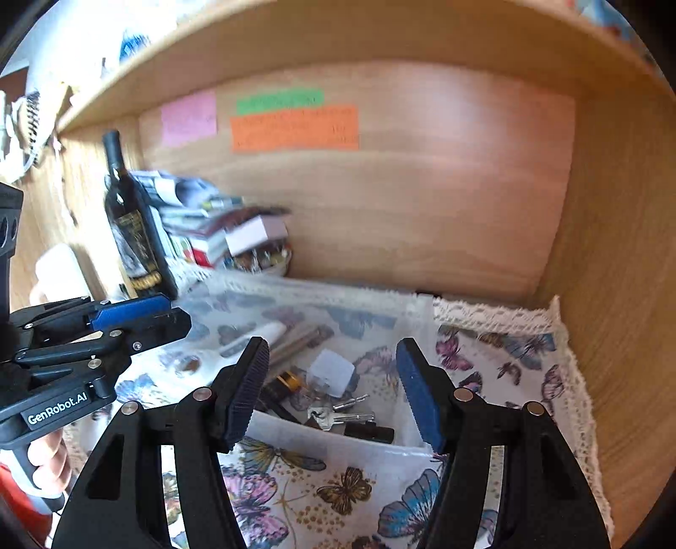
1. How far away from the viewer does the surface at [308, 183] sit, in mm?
371 mm
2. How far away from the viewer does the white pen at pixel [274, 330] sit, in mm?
289 mm
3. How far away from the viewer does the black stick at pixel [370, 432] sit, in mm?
200 mm
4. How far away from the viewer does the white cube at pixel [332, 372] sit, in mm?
259 mm
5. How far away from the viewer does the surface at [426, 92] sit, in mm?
247 mm
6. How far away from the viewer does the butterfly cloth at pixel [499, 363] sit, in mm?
246 mm
